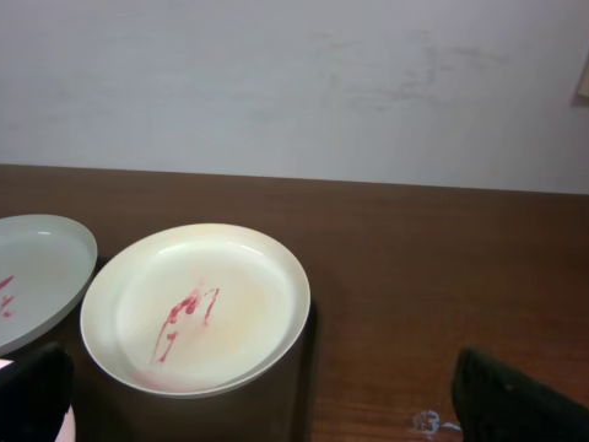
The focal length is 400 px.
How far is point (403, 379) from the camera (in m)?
0.295
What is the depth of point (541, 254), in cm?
44.7
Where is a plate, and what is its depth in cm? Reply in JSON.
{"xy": [196, 306], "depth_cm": 34.5}
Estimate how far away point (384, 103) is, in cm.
56.8
